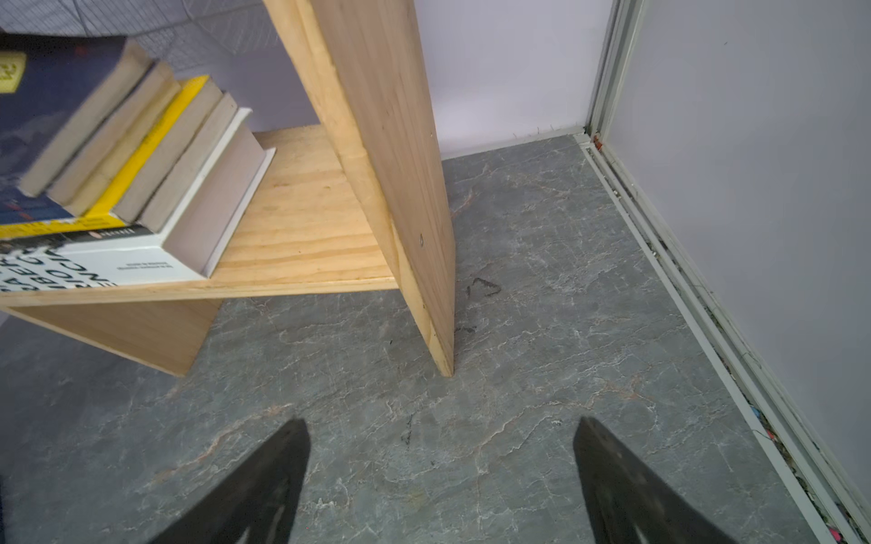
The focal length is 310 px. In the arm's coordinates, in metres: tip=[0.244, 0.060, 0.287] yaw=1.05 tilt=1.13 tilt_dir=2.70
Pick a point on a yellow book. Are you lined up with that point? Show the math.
Yellow book: at (98, 218)
Spot straight below the gripper: (481, 488)
Gap right in the picture ≈ -0.219 m
Gap up in the picture ≈ 0.122 m
Picture right, in the arm's axes = (cos(yaw), sin(yaw)) = (cos(1.05), sin(1.05)) = (0.498, 0.867)
Picture up, in the arm's axes = (-sin(yaw), cos(yaw)) = (-0.867, 0.498)
Move = gap right × picture right + gap up × picture up = -0.219 × (0.498, 0.867) + 0.122 × (-0.867, 0.498) = (-0.215, -0.129) m
Target = tip + move = (0.244, 0.060) + (-0.215, -0.129) = (0.029, -0.069) m
Distance to move = √((-0.215)² + (-0.129)²) = 0.251 m
Lined up (within 0.02 m)? 0.251 ≥ 0.02, so no
